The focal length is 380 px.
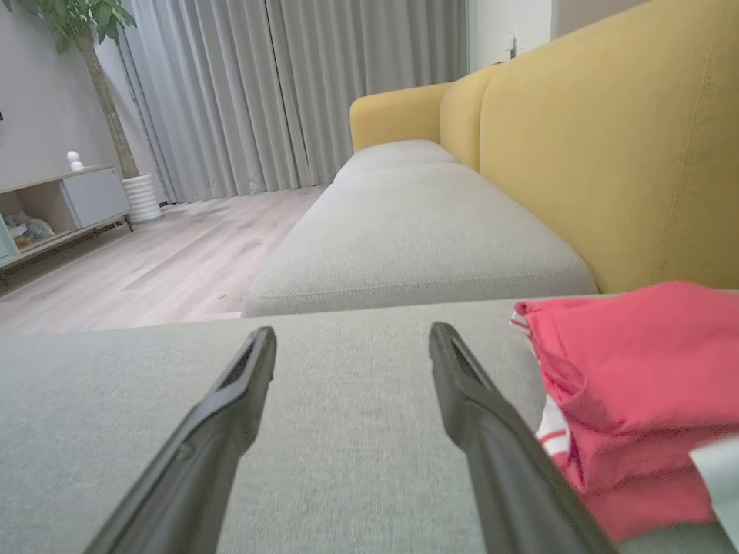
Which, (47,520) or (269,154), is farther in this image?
(269,154)

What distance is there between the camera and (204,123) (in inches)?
139.43

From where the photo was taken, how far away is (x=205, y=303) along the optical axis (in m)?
1.42

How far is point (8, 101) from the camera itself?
225.4cm

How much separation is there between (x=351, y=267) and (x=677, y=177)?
426 mm

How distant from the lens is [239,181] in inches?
146.91

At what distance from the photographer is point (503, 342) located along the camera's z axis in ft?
1.05

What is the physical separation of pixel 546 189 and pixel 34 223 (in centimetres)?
275.8

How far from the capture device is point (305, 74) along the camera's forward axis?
3.38m

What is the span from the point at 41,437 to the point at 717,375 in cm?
43.1

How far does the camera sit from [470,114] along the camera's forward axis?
5.130 feet

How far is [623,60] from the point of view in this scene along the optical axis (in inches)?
21.50

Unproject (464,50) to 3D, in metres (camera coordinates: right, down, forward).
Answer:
(0.776, -1.862, 3.293)

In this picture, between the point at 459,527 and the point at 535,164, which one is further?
the point at 535,164

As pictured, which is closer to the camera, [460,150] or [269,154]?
[460,150]

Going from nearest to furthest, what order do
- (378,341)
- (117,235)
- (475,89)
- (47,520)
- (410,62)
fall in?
(47,520)
(378,341)
(475,89)
(117,235)
(410,62)

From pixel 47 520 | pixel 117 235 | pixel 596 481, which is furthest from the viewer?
pixel 117 235

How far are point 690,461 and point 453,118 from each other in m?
2.04

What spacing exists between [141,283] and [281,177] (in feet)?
7.30

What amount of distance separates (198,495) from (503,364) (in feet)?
0.87

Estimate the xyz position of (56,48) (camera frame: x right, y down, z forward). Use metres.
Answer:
(-2.272, -1.673, 2.672)

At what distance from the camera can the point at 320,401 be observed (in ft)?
0.87

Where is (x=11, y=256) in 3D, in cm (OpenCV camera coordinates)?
(-184.7, -11.2, 182.4)
